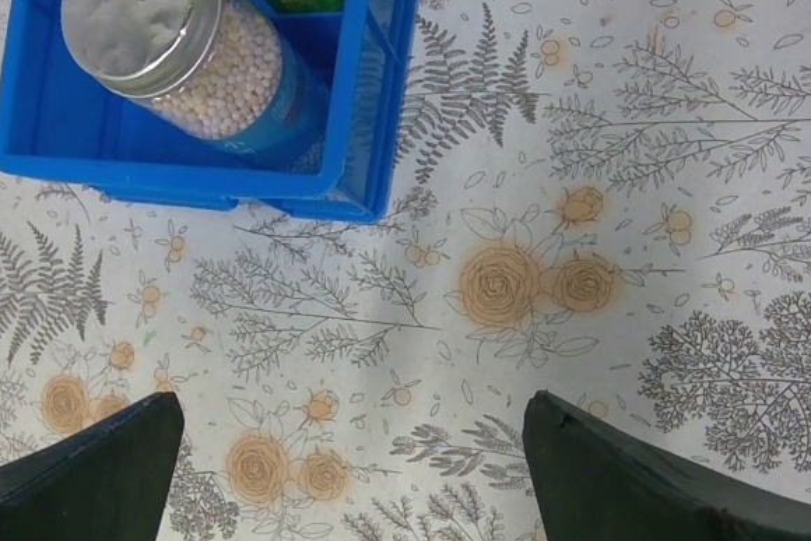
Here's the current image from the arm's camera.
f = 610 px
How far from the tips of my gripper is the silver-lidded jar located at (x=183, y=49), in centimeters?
It's 13cm.
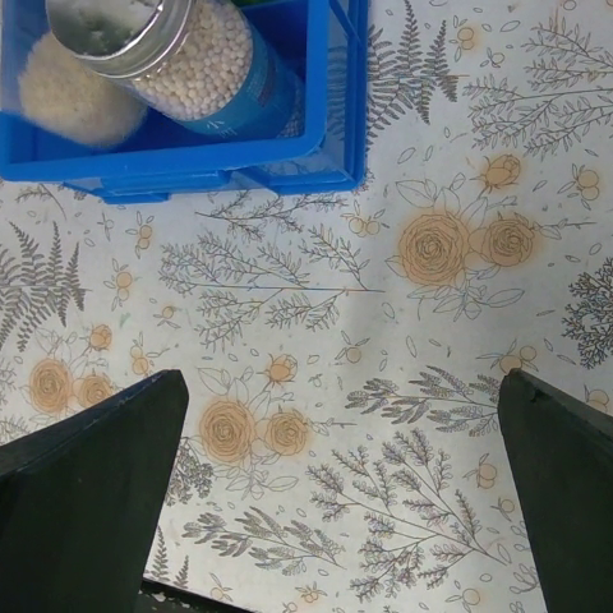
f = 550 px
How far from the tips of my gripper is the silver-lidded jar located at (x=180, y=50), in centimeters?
It's 16cm.
